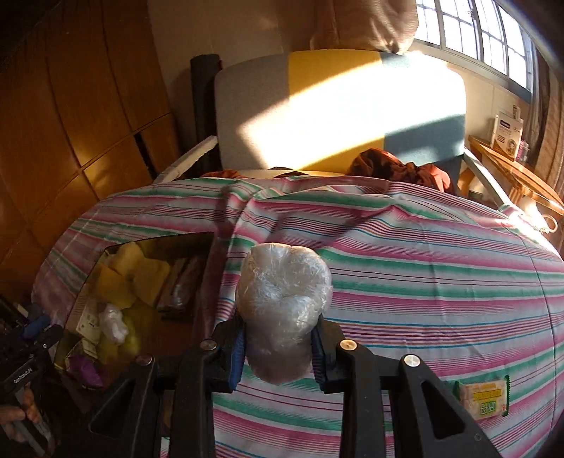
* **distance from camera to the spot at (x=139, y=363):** 6.1 cm
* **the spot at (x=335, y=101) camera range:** 68.5 cm
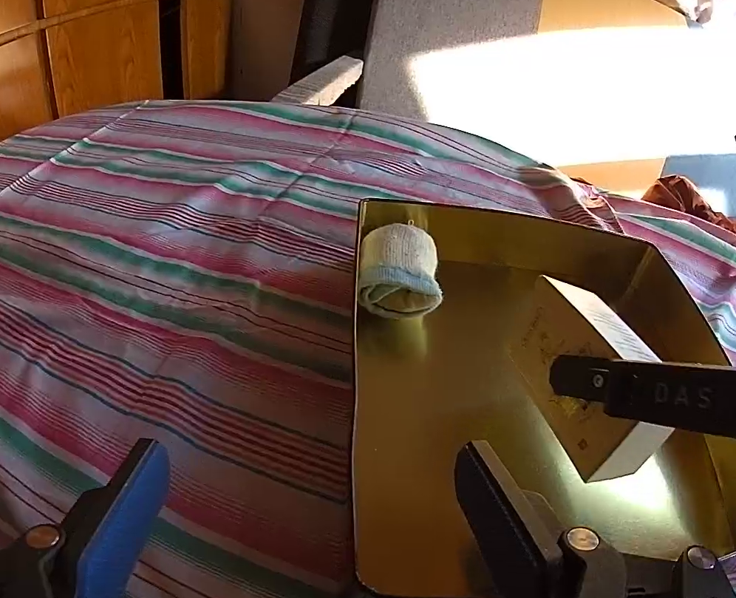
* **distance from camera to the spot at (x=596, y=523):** 21.4 cm
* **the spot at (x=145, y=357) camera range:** 26.0 cm
